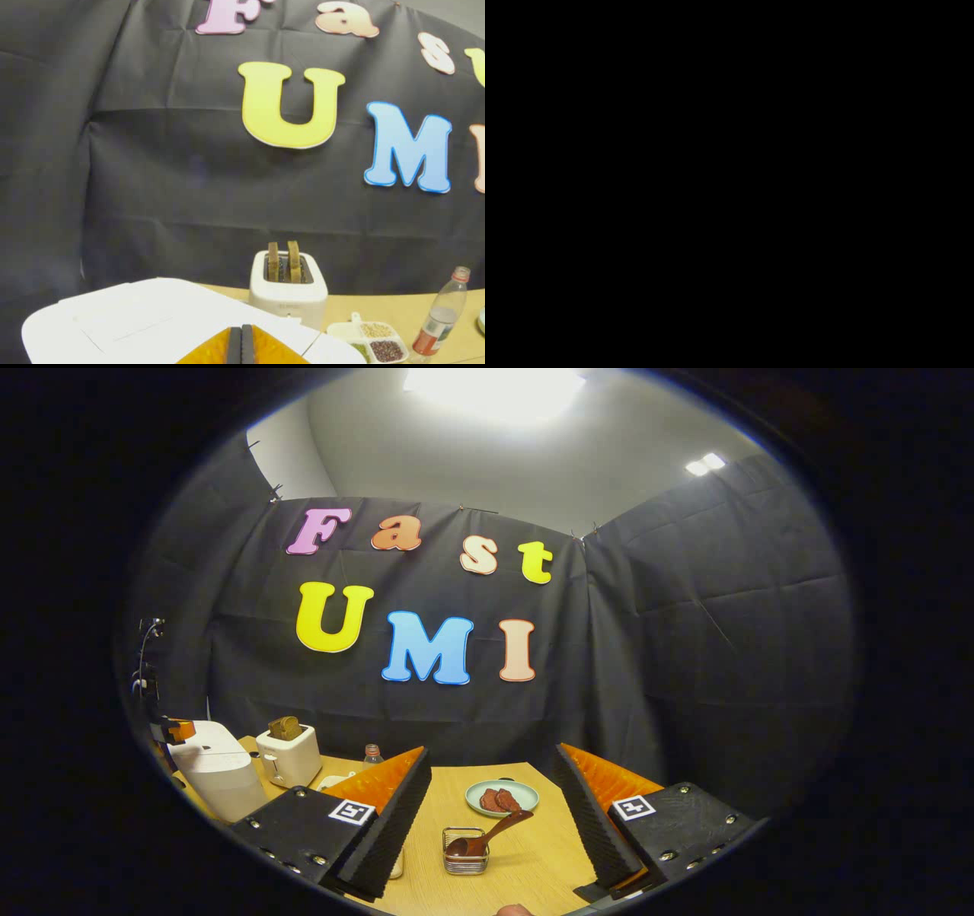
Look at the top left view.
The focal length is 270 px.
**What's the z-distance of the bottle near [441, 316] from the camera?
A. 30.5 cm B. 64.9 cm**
A

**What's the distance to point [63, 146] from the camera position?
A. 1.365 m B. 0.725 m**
B

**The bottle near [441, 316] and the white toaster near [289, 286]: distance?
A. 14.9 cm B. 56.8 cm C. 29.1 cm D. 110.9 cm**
C

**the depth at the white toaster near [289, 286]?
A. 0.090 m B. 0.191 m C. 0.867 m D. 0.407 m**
D

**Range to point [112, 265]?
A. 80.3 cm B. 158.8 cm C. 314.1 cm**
A

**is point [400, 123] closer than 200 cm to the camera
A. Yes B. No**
A

